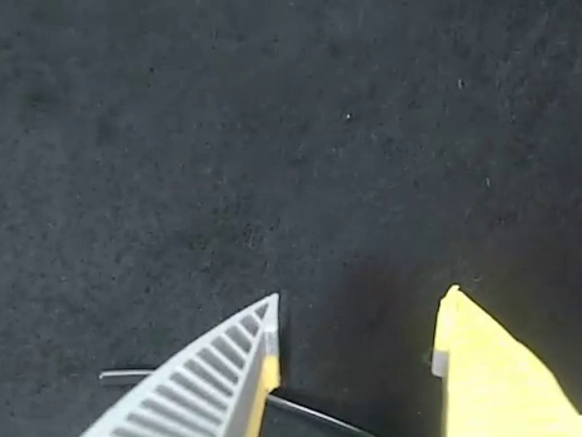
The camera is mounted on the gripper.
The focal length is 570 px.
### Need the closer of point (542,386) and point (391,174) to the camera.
Point (542,386)

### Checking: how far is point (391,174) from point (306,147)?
2.6 cm

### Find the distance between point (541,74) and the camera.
16.6 cm

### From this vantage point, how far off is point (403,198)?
16.5 cm

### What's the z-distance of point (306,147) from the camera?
16.4 cm

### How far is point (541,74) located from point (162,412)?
14.0 cm

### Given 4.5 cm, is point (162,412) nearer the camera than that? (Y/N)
N

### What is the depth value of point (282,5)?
16.2 cm

